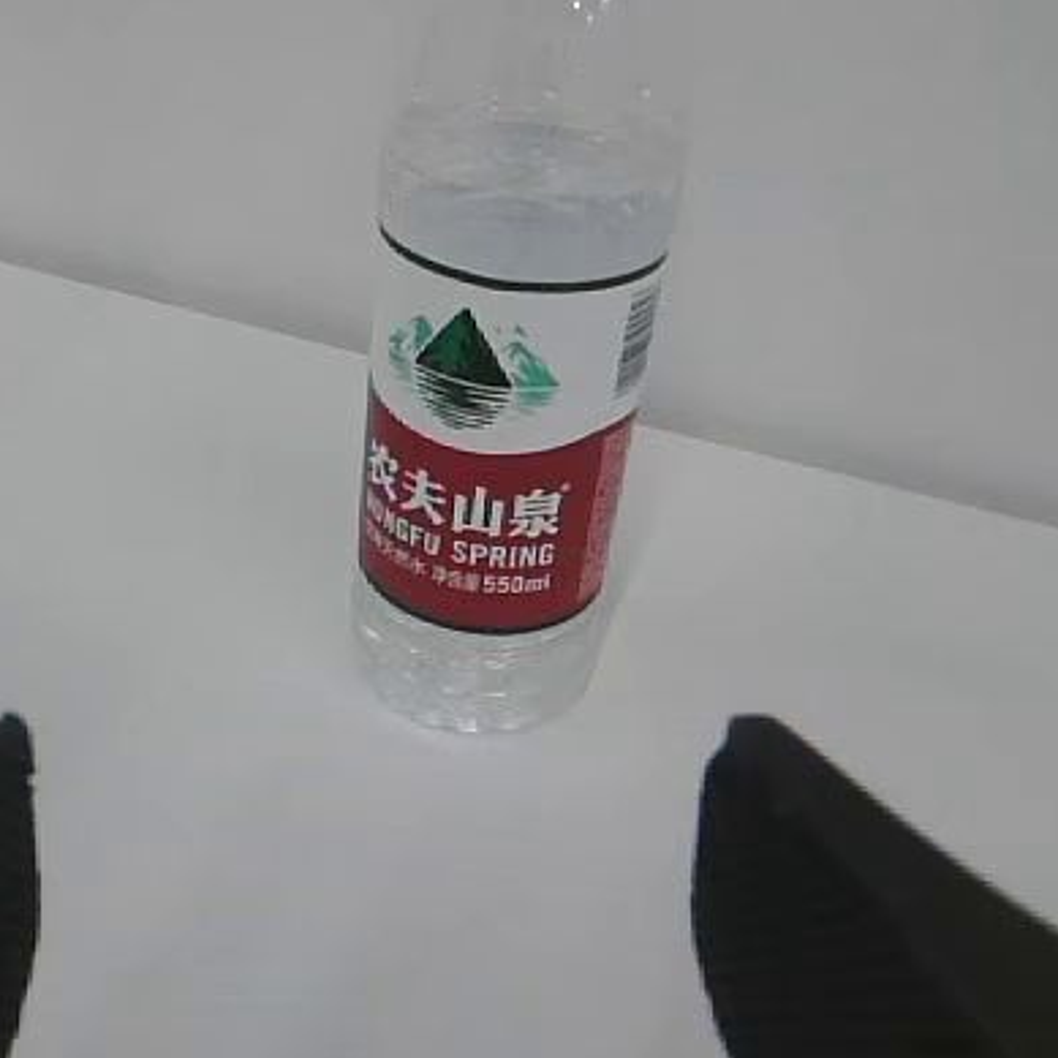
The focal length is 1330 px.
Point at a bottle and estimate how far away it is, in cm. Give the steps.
Location: (534, 150)
Edges: (379, 298), (653, 316)
Span in the image = √((653 − 379)² + (316 − 298)²) = 275 px
Physical span ≈ 5.8 cm
Distance = focal length × physical span / span in the image = 1330 × 5.8 / 275 = 28.1 cm
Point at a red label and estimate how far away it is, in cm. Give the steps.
Location: (480, 539)
Edges: (363, 506), (609, 529)
Span in the image = √((609 − 363)² + (529 − 506)²) = 247 px
Physical span ≈ 5.8 cm
Distance = focal length × physical span / span in the image = 1330 × 5.8 / 247 = 31.2 cm
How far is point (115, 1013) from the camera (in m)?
0.266
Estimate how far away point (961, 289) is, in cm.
42.3
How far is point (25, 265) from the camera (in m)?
0.570
